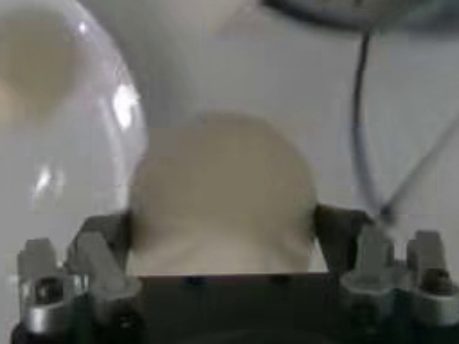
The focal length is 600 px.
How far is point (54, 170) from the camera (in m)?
0.454
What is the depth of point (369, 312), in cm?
14.8
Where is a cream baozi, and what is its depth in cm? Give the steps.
Pixel: (224, 191)
Opposite edges: (134, 193), (315, 193)
Span in the image = 315 − 134 = 181 px
Actual span ≈ 7.2 cm
Distance = focal length × actual span ÷ span in the image = 600 × 7.2 ÷ 181 = 23.9 cm
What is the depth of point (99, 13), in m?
0.455
